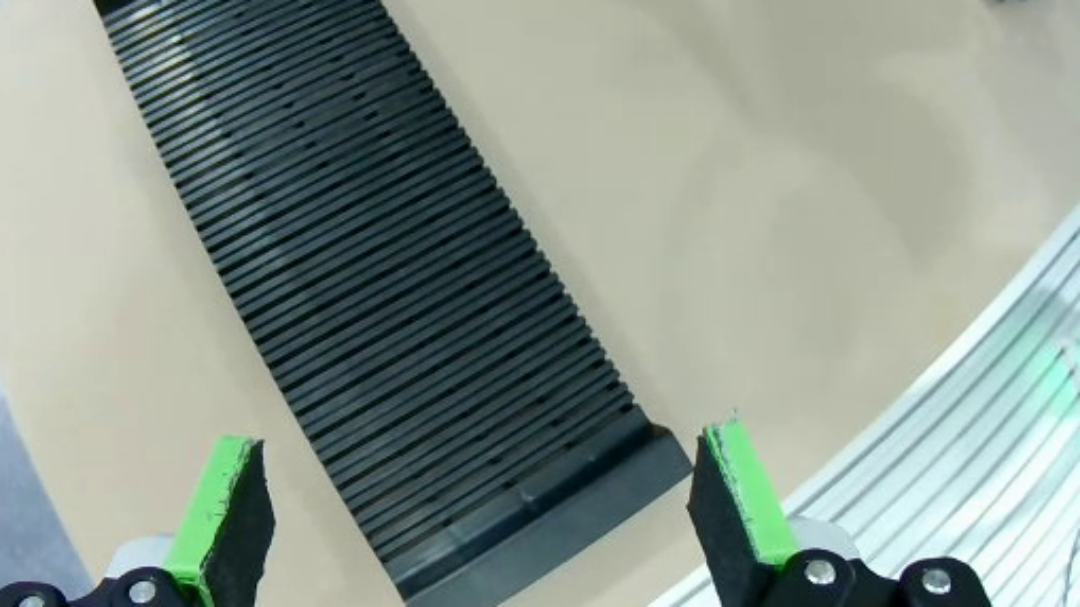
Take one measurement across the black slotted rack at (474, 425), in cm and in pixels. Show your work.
True span ≈ 17.4 cm
Edges: (243, 316), (483, 164)
Span in pixels = √((483 − 243)² + (316 − 164)²) = 284 px
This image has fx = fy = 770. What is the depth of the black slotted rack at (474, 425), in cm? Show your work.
Distance = focal length × true span ÷ span in pixels = 770 × 17.4 ÷ 284 = 47.2 cm
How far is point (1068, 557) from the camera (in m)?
0.65
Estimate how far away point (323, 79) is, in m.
0.48
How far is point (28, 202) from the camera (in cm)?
45.0
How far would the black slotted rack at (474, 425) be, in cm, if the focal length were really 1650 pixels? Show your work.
Distance = focal length × true span ÷ span in pixels = 1650 × 17.4 ÷ 284 = 101.1 cm
